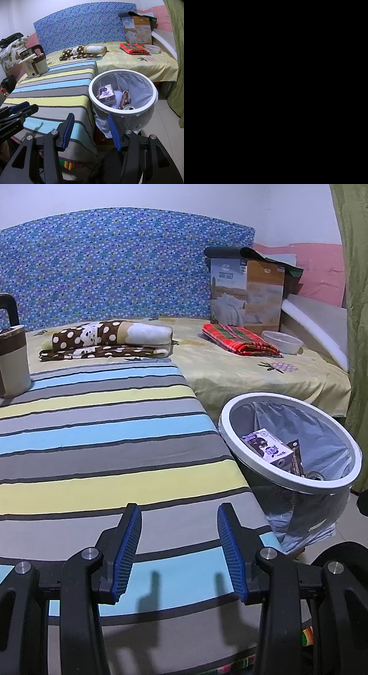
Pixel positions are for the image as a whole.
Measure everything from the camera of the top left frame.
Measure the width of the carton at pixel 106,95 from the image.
Width-wise, the carton at pixel 106,95 comes in at 5.2 centimetres.
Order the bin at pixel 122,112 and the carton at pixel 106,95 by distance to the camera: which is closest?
Of the bin at pixel 122,112 and the carton at pixel 106,95, the lower depth value goes to the bin.
